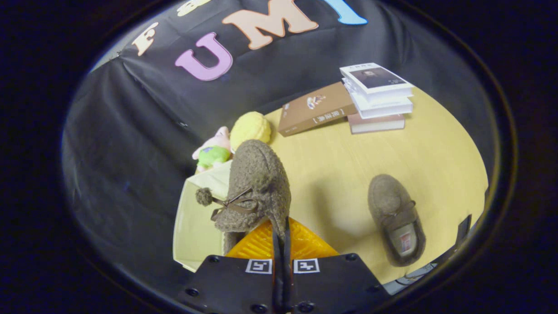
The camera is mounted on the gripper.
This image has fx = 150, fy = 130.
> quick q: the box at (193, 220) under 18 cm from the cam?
Nope
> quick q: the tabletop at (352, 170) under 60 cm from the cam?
Yep
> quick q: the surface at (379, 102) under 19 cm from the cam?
Nope
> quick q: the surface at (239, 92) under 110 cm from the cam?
Yep
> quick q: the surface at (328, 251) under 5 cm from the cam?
Nope
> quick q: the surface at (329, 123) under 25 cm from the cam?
Nope
